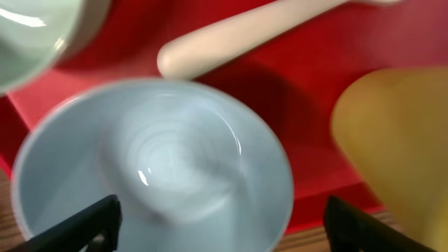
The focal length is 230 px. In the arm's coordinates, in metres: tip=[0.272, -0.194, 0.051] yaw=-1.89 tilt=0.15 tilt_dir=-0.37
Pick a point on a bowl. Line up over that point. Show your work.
Bowl: pixel (155, 141)
Going straight down, the gripper lands at: (222, 151)
Error right in the picture ≈ -0.040 m
Error up in the picture ≈ 0.012 m
Picture right, in the arm's axes = (cos(yaw), sin(yaw)) = (cos(-1.89), sin(-1.89)) = (-0.314, -0.949)
Picture up, in the arm's axes = (-sin(yaw), cos(yaw)) = (0.949, -0.314)
Move = error right * picture right + error up * picture up = -0.040 * (-0.314, -0.949) + 0.012 * (0.949, -0.314) = (0.024, 0.034) m
New position = tip + move = (0.272, -0.194) + (0.024, 0.034) = (0.296, -0.160) m
Distance to move = sqrt(0.024^2 + 0.034^2) = 0.042 m
Lined up already (within 0.02 m)? 0.042 >= 0.02, so no
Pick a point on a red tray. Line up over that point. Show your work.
Red tray: pixel (290, 78)
Going straight down, the gripper lands at: (222, 151)
Error right in the picture ≈ 0.039 m
Error up in the picture ≈ 0.048 m
Picture right, in the arm's axes = (cos(yaw), sin(yaw)) = (cos(-1.89), sin(-1.89)) = (-0.314, -0.949)
Picture up, in the arm's axes = (-sin(yaw), cos(yaw)) = (0.949, -0.314)
Move = error right * picture right + error up * picture up = 0.039 * (-0.314, -0.949) + 0.048 * (0.949, -0.314) = (0.033, -0.052) m
New position = tip + move = (0.272, -0.194) + (0.033, -0.052) = (0.305, -0.246) m
Distance to move = sqrt(0.033^2 + (-0.052)^2) = 0.062 m
Lined up already (within 0.02 m)? 0.062 >= 0.02, so no
